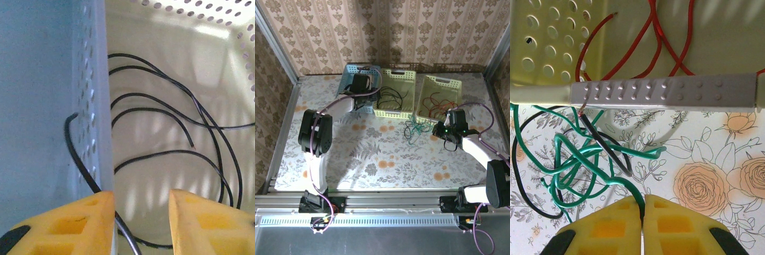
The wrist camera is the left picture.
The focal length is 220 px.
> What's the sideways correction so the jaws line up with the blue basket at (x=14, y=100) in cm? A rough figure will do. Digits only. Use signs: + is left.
10
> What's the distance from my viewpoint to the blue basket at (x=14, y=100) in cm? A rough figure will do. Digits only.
17
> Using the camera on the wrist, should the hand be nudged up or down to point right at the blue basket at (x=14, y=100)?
up
